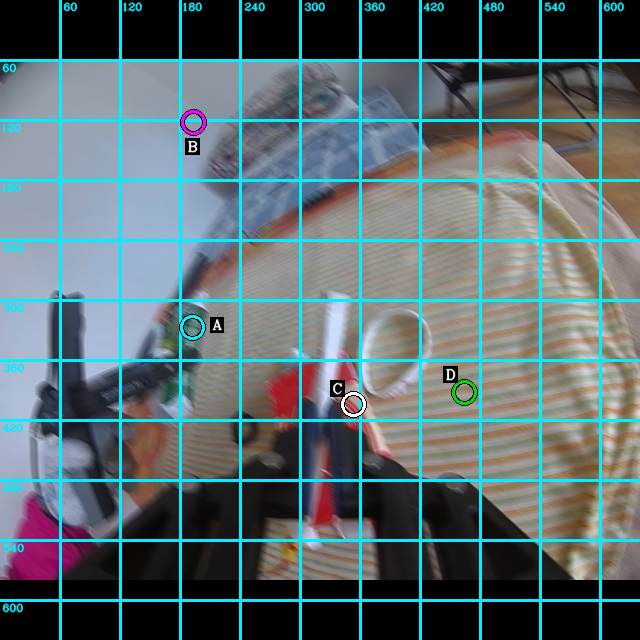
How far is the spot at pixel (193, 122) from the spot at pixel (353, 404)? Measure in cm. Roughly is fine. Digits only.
186
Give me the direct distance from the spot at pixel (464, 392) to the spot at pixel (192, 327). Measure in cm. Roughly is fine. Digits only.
25
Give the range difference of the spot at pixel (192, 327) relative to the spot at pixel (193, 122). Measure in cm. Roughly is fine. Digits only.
-96
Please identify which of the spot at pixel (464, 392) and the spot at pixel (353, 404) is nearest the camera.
spot at pixel (464, 392)
